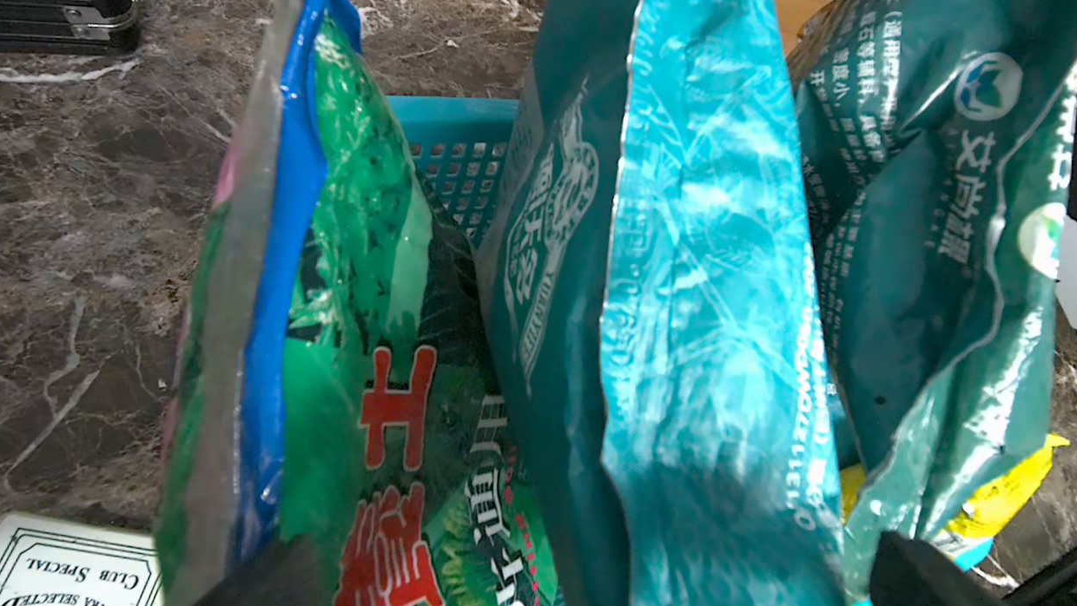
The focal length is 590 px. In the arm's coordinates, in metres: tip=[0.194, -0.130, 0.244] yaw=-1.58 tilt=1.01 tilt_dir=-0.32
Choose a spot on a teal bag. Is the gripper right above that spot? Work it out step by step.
Teal bag: pixel (646, 252)
Going straight down, the gripper lands at: (594, 565)
Gap right in the image ≈ 0.003 m
Gap up in the image ≈ 0.046 m
Image right, in the arm's axes = (cos(yaw), sin(yaw)) = (cos(-1.58), sin(-1.58)) = (-0.009, -1.000)
Image up, in the arm's axes = (-sin(yaw), cos(yaw)) = (1.000, -0.009)
Move = gap right × image right + gap up × image up = 0.003 × (-0.009, -1.000) + 0.046 × (1.000, -0.009) = (0.046, -0.003) m
New position = tip + move = (0.194, -0.130) + (0.046, -0.003) = (0.240, -0.133) m
Distance to move = √(0.046² + (-0.003)²) = 0.046 m
Lined up (within 0.02 m)? 0.046 ≥ 0.02, so no
